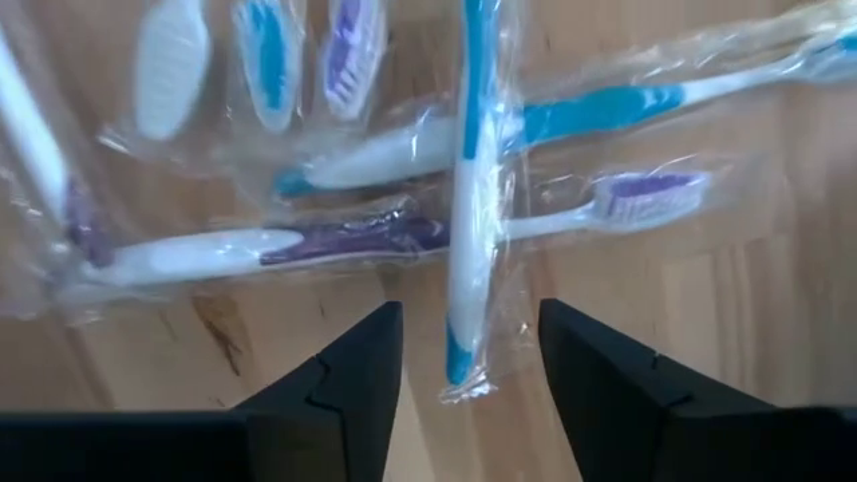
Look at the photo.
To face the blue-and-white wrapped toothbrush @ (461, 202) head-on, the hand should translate 0.2 inches left and 1.1 inches up.
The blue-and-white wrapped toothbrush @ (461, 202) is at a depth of 4.0 inches.
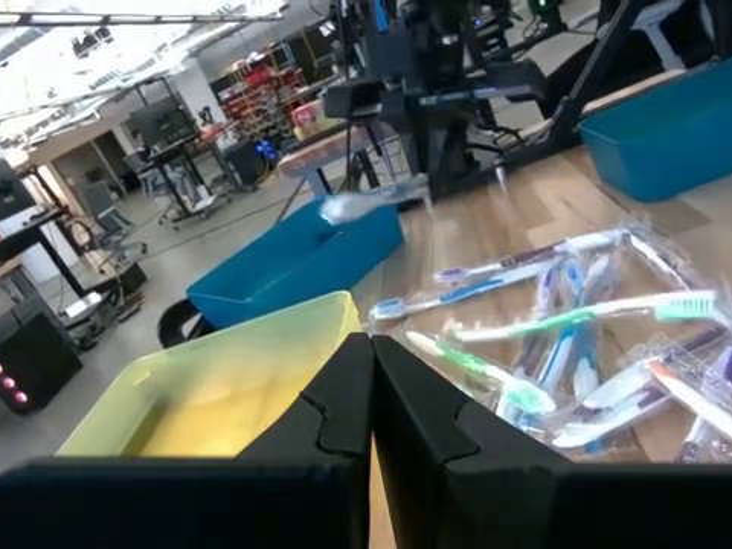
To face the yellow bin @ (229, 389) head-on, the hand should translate 4.6 inches left and 9.0 inches down.
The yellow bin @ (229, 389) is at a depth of 20.3 inches.
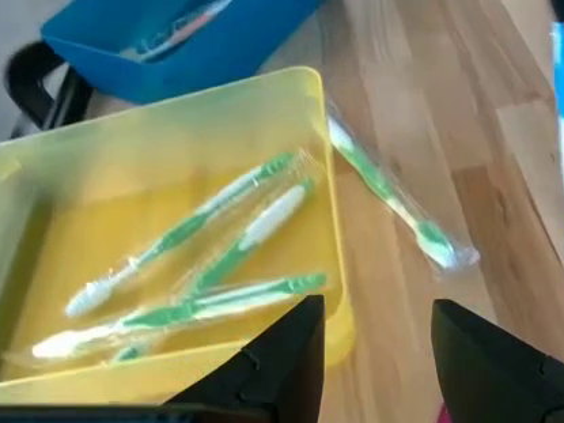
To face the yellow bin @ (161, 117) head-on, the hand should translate 5.3 inches left and 1.5 inches up.
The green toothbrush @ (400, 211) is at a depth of 11.2 inches.
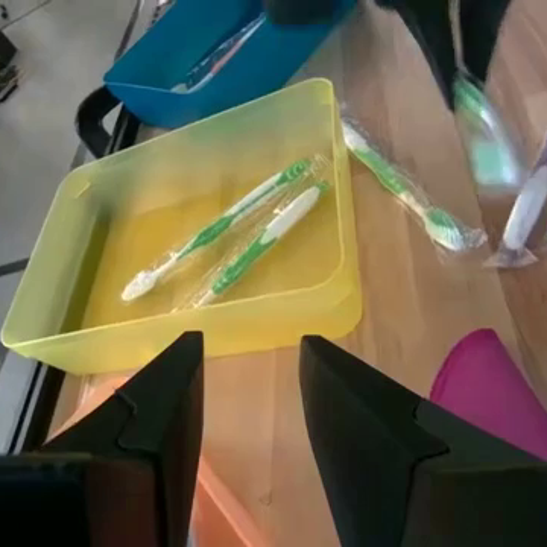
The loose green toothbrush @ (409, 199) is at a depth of 13.0 inches.
